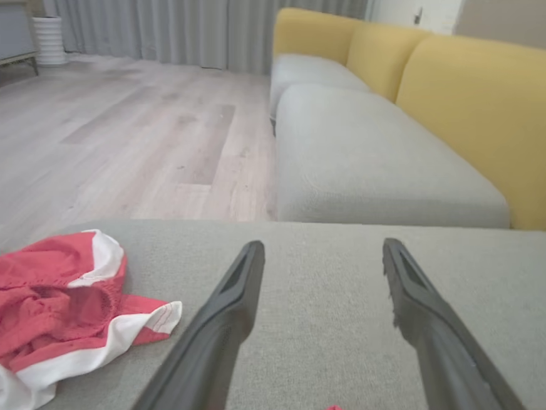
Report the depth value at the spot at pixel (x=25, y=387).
approx. 24.1 cm

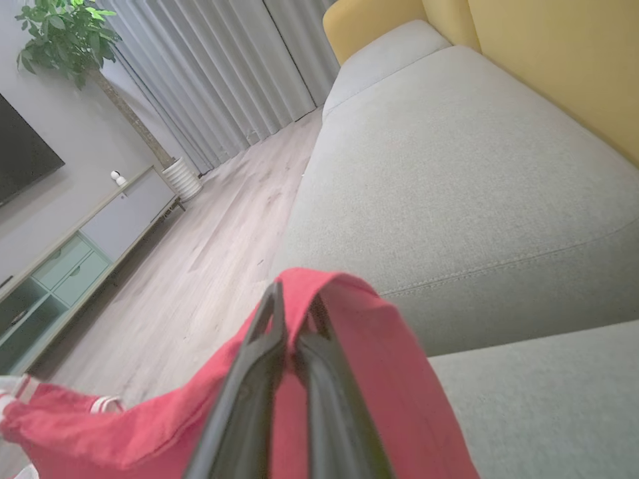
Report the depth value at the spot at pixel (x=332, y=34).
approx. 238.4 cm

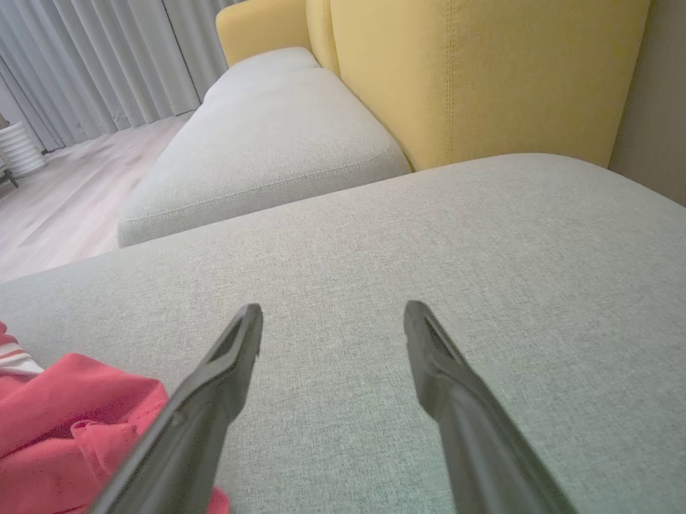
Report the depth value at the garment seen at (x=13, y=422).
approx. 14.6 cm

